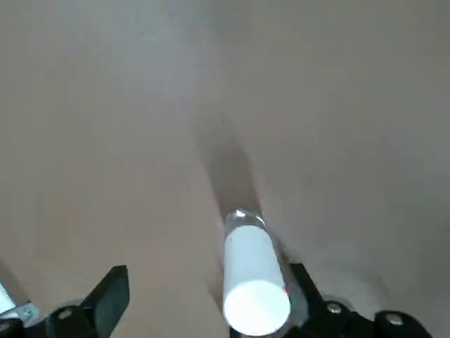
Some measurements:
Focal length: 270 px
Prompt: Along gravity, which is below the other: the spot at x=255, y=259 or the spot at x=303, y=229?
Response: The spot at x=303, y=229.

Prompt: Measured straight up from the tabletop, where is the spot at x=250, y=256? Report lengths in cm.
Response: Approximately 13.9 cm.

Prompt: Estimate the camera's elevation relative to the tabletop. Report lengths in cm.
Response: Approximately 38.1 cm.

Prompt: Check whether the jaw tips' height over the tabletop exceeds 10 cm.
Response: Yes.

